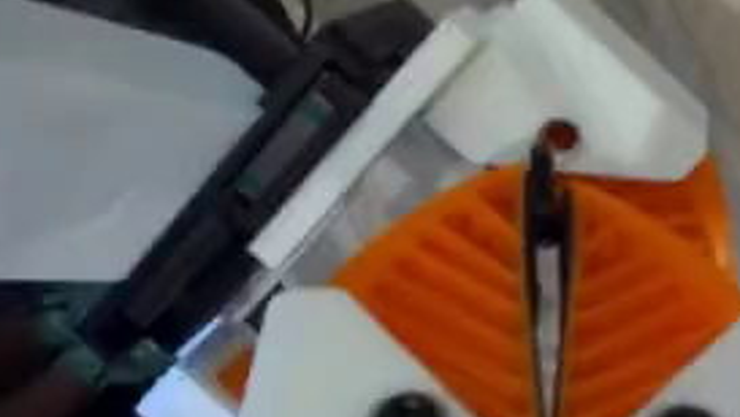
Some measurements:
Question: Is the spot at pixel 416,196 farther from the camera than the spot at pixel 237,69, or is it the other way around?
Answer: The spot at pixel 416,196

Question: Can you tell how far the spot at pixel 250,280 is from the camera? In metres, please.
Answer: 0.263 m

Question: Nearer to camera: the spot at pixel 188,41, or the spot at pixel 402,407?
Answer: The spot at pixel 402,407

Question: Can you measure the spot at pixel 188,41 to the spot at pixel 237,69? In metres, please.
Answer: 0.014 m

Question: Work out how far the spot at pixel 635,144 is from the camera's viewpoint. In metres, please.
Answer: 0.207 m

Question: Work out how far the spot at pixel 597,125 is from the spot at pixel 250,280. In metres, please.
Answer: 0.102 m

